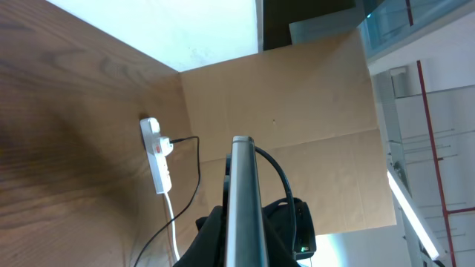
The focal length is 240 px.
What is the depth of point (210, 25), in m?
0.644
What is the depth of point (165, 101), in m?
0.843
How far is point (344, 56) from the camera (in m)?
0.953
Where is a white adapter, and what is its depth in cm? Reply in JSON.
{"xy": [159, 147], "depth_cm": 61.8}
